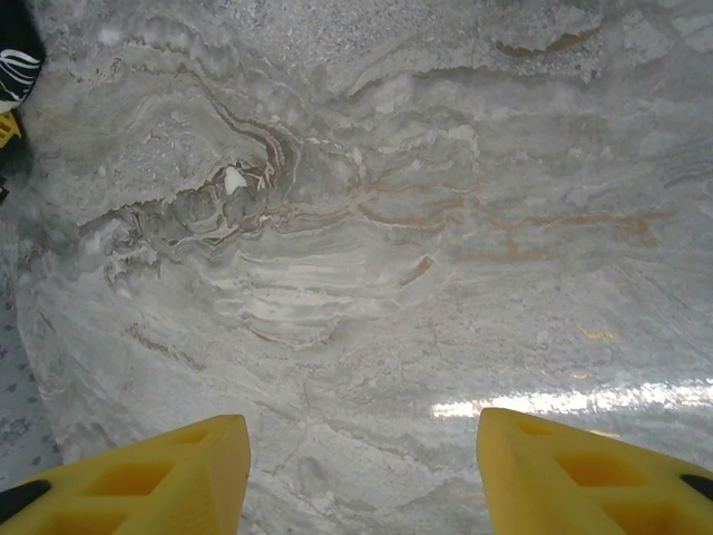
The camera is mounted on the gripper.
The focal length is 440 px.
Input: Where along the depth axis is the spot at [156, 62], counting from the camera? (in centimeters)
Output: 32.1
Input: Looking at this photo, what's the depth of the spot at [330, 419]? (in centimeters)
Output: 29.2
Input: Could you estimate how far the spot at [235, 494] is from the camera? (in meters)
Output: 0.086
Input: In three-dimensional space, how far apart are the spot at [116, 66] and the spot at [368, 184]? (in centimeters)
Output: 26.0
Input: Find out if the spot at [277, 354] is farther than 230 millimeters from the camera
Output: Yep.
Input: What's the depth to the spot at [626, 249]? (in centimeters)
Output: 17.6
